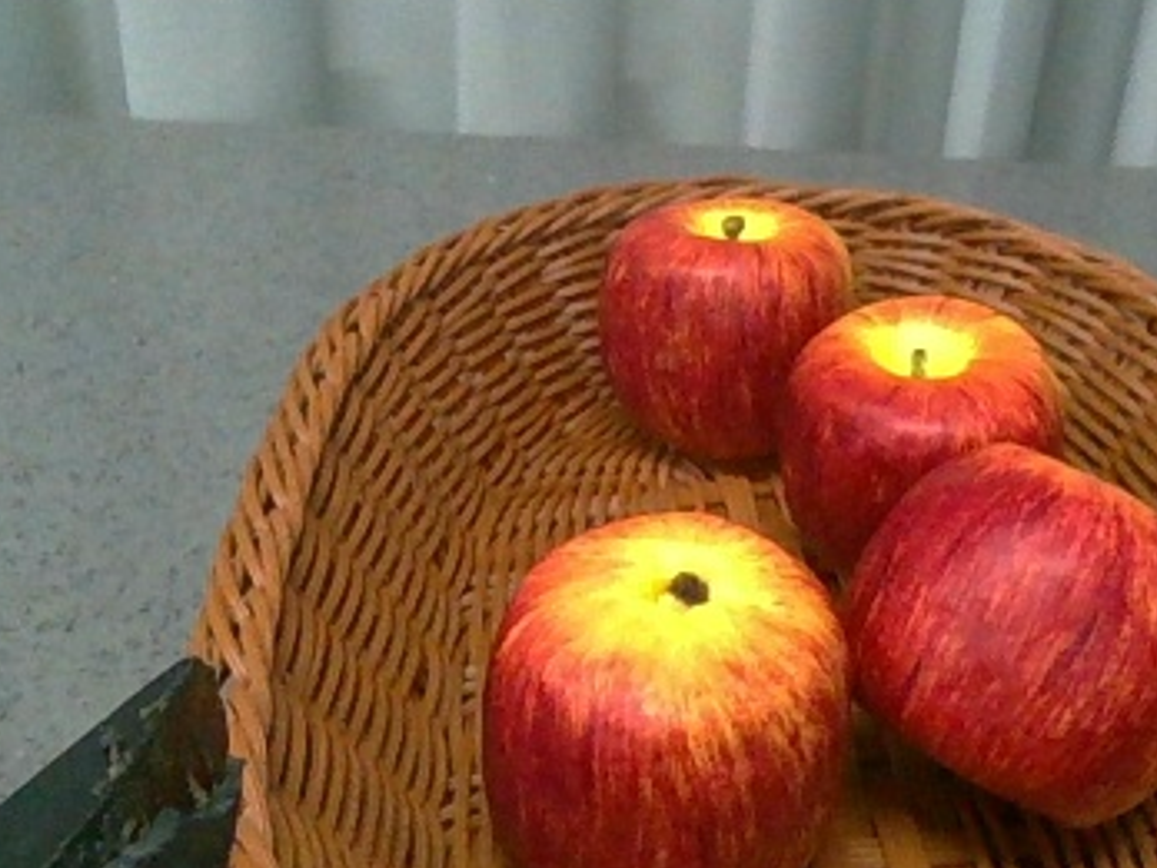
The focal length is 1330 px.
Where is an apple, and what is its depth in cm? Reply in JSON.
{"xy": [663, 690], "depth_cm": 21.8}
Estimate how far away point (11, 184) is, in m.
0.588
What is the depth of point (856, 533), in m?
0.302
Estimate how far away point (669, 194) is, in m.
0.409
